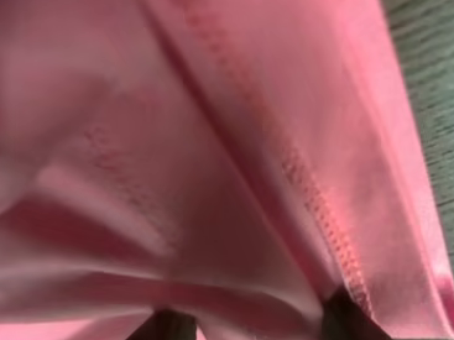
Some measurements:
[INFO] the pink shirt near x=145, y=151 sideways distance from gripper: left by 0.02 m
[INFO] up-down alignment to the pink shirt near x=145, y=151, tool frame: up by 0.04 m
